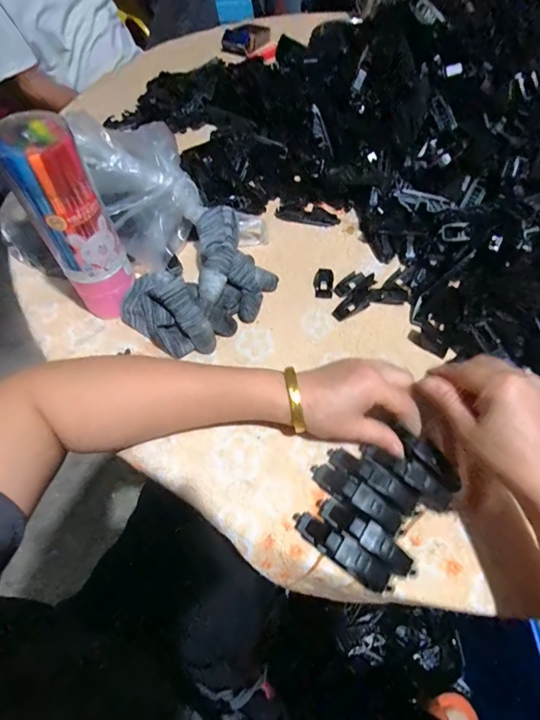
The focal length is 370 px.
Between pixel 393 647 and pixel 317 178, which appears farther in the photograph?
pixel 393 647

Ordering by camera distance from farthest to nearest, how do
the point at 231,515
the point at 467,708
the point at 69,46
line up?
the point at 69,46, the point at 467,708, the point at 231,515

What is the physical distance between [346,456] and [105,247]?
0.27 m

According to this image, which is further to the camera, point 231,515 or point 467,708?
point 467,708

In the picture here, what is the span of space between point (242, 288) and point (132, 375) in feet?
0.50

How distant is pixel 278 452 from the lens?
0.33m

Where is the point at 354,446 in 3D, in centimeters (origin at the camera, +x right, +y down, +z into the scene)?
(7.4, 7.6, 32.7)

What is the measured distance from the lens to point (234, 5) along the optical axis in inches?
64.46

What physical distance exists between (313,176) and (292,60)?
7.41 inches

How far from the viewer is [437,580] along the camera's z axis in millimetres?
279

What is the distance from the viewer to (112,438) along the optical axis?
11.43 inches

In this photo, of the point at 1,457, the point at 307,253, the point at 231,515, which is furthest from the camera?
the point at 307,253

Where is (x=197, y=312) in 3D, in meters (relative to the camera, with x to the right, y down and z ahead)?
(-0.070, -0.046, 0.362)

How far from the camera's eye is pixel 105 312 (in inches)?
14.75

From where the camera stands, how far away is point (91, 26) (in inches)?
40.74

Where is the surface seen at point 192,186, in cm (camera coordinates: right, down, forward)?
(-8.5, -18.9, 40.5)

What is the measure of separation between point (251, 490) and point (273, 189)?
0.39 meters

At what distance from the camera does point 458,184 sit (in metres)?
0.47

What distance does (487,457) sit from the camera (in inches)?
9.94

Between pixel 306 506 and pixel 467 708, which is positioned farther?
pixel 467 708

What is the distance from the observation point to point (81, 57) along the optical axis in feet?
3.38

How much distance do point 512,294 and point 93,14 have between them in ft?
4.41

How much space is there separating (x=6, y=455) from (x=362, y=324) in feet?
1.07
